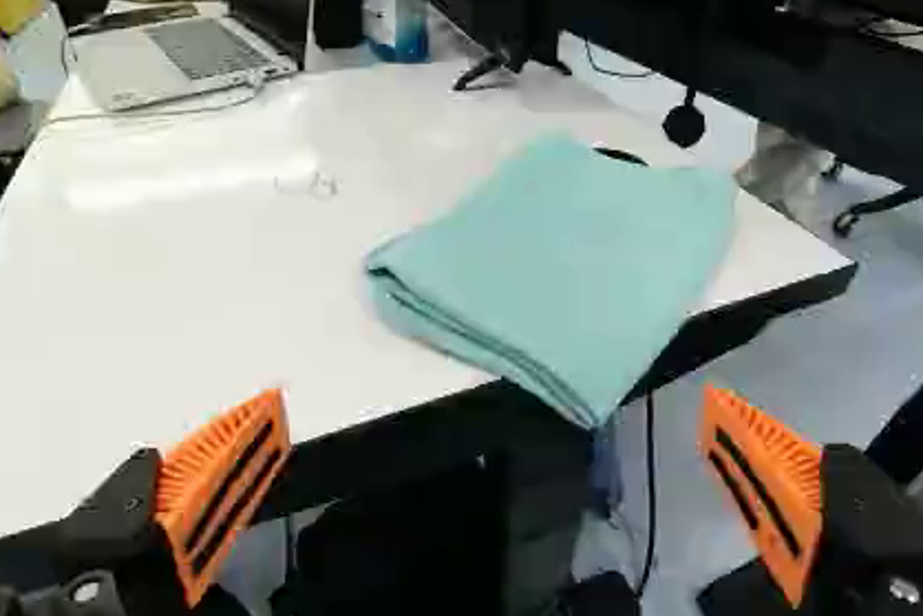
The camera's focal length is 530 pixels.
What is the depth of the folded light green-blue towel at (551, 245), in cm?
38.1
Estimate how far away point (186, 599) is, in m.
0.12
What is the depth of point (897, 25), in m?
0.45
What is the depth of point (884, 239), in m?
1.73
